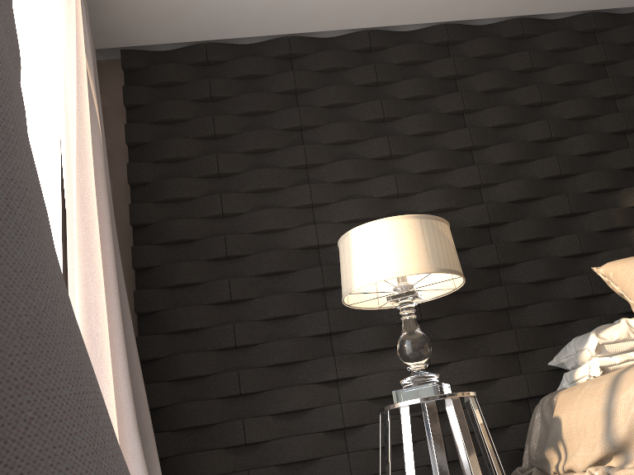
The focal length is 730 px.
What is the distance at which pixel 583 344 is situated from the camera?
2.77 m

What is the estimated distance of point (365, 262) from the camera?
2.54 meters

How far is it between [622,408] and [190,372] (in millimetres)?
1728

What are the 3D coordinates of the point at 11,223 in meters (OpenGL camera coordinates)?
(-0.16, 0.01, -0.40)

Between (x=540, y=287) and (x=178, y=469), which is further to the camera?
(x=540, y=287)

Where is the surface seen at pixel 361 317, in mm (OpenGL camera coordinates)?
(194, -347, -3163)

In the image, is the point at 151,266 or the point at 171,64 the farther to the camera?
the point at 171,64

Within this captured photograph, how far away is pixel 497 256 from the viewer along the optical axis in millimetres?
3227

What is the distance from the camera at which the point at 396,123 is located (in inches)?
137

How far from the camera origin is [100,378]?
89.6 inches

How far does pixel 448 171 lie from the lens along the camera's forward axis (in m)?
3.40

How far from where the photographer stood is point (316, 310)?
318cm

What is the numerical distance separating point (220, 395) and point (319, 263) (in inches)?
27.7

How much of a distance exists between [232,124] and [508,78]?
4.50 ft

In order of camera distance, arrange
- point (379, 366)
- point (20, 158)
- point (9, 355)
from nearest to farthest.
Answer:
1. point (9, 355)
2. point (20, 158)
3. point (379, 366)

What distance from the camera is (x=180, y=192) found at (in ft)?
10.9

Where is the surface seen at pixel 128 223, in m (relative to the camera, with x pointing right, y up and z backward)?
(-0.84, 0.06, -3.36)

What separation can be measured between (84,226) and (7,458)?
7.10 ft

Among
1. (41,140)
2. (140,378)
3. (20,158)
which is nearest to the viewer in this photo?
(20,158)

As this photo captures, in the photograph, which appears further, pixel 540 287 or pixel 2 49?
pixel 540 287

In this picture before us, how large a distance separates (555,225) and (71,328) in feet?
10.3

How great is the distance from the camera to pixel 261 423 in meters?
3.00

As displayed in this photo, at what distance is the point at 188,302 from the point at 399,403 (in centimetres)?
116
